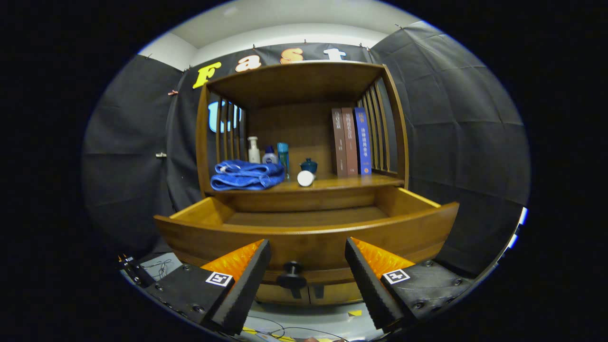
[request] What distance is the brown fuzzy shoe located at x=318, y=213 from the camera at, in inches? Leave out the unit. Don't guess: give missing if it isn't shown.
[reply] missing
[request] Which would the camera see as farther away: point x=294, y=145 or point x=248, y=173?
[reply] point x=294, y=145
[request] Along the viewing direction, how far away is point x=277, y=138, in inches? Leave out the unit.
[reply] 26.5
